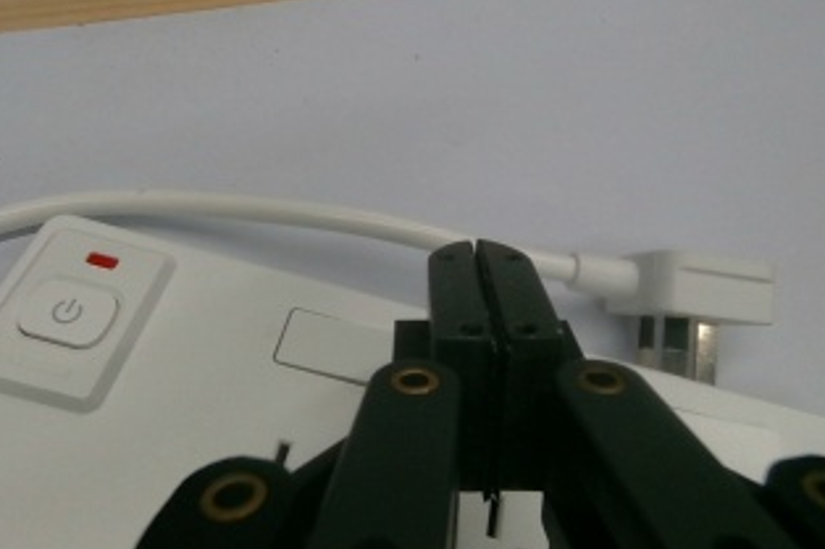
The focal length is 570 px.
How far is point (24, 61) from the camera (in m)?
0.192
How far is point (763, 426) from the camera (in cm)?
13.4
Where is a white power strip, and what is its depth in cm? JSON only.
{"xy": [153, 358], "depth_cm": 11.9}
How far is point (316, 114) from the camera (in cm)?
20.1
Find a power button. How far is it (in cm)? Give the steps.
Location: (69, 311)
Edges: (26, 301), (109, 325)
Apparent size = √((109 - 26)² + (325 - 301)²) = 86 px
Physical size ≈ 1.8 cm
Depth = focal length · physical size / apparent size = 570 · 1.8 / 86 = 11.9 cm
